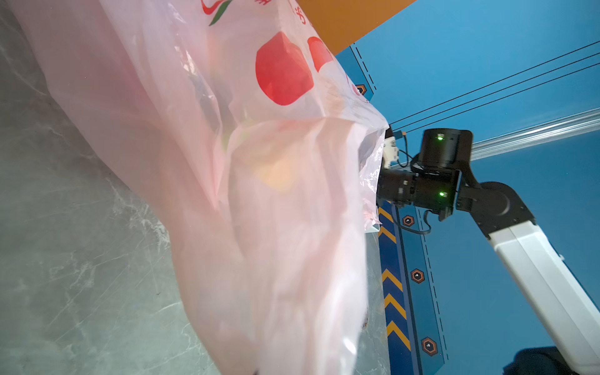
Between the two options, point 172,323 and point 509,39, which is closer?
point 172,323

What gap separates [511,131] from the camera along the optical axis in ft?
2.379

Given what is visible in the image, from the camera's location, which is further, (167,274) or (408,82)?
(408,82)

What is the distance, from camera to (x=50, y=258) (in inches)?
6.79

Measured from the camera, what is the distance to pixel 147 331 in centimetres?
21.1

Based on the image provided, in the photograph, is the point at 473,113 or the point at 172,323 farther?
the point at 473,113

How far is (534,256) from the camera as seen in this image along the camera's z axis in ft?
0.903

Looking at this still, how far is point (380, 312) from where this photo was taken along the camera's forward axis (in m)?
0.697

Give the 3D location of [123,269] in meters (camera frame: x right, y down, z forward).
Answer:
(-0.166, 0.078, 0.206)

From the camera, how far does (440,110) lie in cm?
68.4

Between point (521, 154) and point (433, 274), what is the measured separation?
1.608ft

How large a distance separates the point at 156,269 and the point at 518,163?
105.9cm

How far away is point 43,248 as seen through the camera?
17.0cm

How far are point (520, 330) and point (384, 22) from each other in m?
0.846

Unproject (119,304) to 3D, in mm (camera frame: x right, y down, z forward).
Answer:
(-164, 107, 199)

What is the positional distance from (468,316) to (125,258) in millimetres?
894

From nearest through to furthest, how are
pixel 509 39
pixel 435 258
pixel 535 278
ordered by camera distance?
pixel 535 278 < pixel 509 39 < pixel 435 258

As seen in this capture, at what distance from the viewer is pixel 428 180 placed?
35.5cm

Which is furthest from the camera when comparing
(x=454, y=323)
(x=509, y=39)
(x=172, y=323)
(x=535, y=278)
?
(x=454, y=323)

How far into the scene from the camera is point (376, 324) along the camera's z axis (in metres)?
0.648

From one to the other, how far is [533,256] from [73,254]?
1.690ft

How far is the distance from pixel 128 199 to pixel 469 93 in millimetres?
850

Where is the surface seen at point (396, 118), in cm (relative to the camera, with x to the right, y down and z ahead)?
(36.0, -21.4, 73.3)
